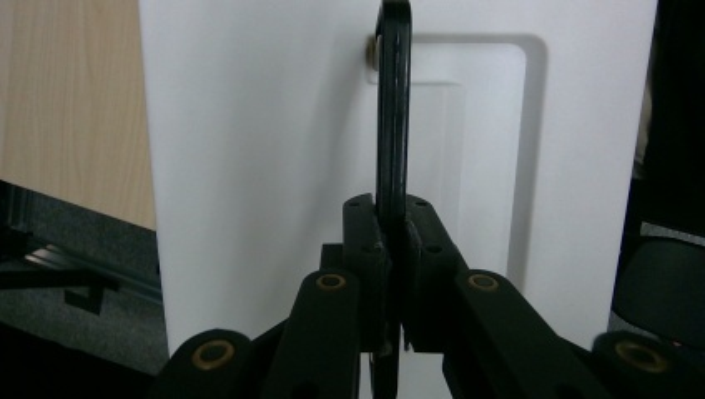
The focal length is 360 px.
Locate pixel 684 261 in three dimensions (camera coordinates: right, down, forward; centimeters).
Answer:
(30.4, 5.7, 32.9)

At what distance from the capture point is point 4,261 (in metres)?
1.244

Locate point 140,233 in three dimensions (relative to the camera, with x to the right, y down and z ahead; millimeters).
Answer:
(-719, 114, 1216)

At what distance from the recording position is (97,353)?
4.389 feet

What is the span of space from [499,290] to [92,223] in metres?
1.488

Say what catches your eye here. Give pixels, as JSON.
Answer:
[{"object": "handle", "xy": [393, 107]}, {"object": "white lid", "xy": [256, 167]}]

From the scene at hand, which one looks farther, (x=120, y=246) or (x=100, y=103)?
(x=120, y=246)

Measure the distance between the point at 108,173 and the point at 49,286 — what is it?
1.091 meters

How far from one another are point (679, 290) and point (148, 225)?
54.2 centimetres

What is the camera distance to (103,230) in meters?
1.233

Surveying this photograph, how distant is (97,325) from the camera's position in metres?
1.309

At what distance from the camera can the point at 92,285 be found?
1270mm

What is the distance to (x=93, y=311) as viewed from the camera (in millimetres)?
1300

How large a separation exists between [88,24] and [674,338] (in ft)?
2.157

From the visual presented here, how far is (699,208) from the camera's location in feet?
1.510

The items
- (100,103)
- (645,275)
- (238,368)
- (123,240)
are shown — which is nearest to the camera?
(238,368)

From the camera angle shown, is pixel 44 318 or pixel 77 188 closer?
pixel 77 188

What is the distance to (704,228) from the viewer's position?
1.597 feet
